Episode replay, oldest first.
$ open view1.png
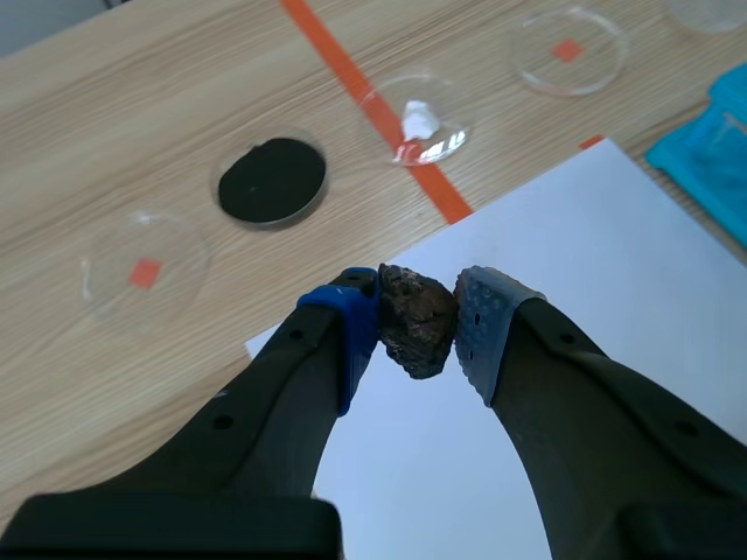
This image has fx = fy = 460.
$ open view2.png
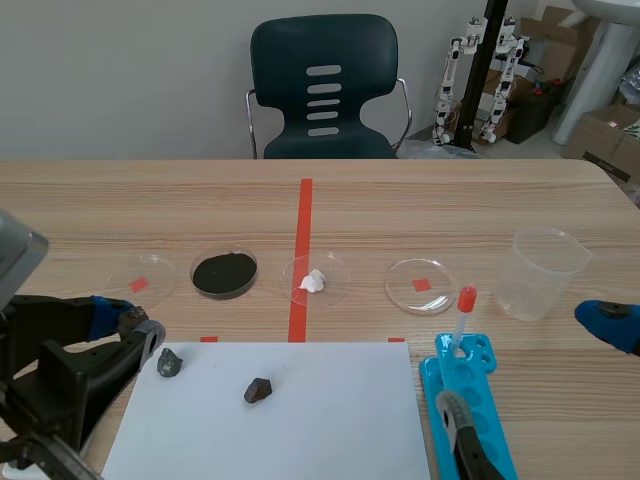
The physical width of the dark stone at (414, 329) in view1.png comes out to 0.9 inches.
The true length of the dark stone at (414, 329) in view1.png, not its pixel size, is 1.3 inches.
